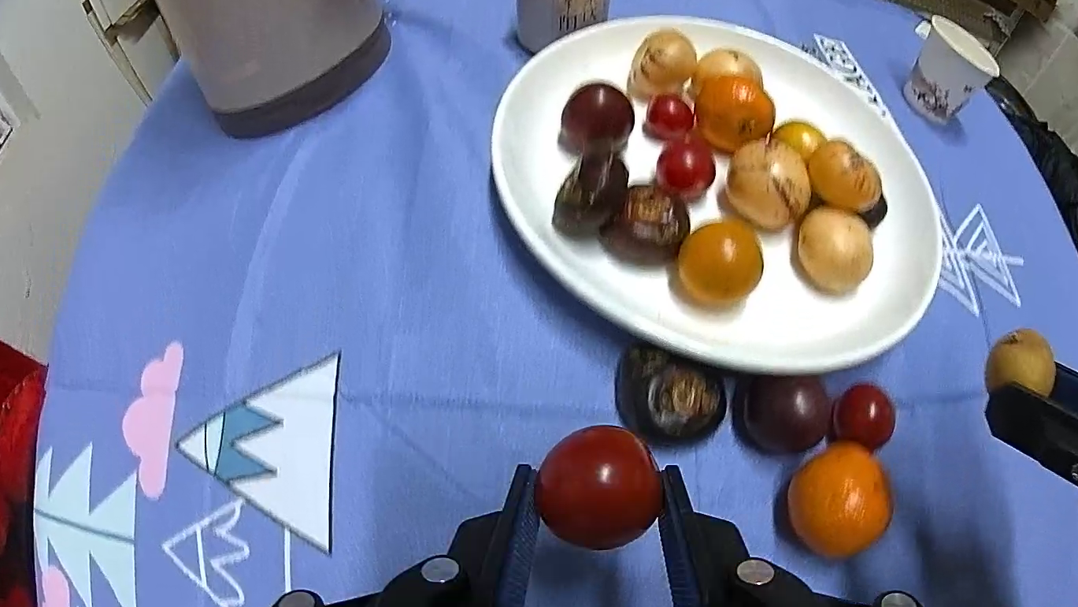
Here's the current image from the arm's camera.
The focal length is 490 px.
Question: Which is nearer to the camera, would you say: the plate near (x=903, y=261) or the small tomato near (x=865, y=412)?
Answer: small tomato

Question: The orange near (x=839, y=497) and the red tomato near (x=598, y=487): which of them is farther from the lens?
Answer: orange

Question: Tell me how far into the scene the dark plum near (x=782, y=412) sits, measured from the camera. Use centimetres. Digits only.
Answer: 18.4

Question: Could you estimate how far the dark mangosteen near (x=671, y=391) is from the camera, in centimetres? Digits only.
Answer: 19.3

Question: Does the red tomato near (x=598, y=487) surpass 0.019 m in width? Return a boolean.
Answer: True

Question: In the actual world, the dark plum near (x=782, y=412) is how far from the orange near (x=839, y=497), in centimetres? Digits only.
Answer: 4.2

